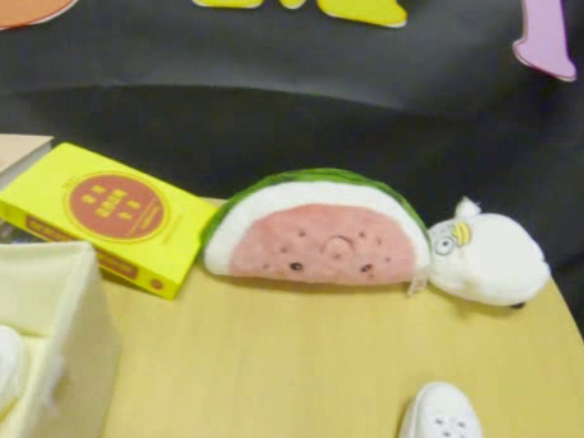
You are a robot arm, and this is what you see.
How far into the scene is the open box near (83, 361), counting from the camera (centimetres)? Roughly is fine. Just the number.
24
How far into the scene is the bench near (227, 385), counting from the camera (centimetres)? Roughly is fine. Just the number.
36
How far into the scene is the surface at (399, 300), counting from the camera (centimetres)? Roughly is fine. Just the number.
53
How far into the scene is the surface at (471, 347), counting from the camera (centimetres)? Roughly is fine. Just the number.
47
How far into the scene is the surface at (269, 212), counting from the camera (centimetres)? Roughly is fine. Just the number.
47
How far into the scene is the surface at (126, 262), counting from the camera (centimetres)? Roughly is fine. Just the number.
43
